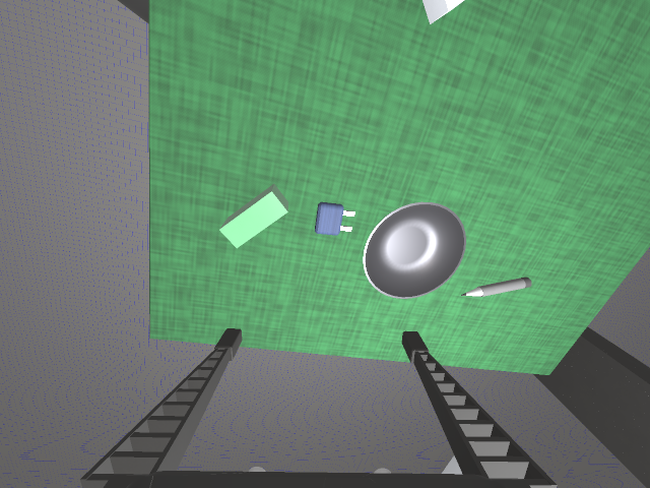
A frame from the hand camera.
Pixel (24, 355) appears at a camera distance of 1087 mm.
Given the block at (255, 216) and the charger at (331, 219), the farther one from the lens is the charger.
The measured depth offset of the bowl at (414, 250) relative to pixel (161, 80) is 118 mm.
